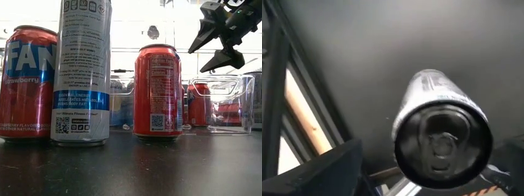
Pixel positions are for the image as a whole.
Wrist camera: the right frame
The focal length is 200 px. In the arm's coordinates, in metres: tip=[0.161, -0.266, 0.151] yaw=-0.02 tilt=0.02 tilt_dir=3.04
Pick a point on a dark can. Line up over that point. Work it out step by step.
Dark can: at (439, 136)
Spot straight below the gripper: (431, 143)
Offset right in the picture: about 0.005 m
Offset up in the picture: about 0.005 m
Picture right, in the arm's axes = (cos(yaw), sin(yaw)) = (cos(-0.02), sin(-0.02)) = (1.000, -0.020)
Picture up, in the arm's axes = (-sin(yaw), cos(yaw)) = (0.020, 1.000)
Move = offset right * picture right + offset up * picture up = 0.005 * (1.000, -0.020) + 0.005 * (0.020, 1.000) = (0.005, 0.005) m
Goal = tip + move = (0.161, -0.266) + (0.005, 0.005) = (0.166, -0.261) m
Distance to move = sqrt(0.005^2 + 0.005^2) = 0.007 m
Already lined up (within 0.02 m)? 0.007 < 0.02, so yes
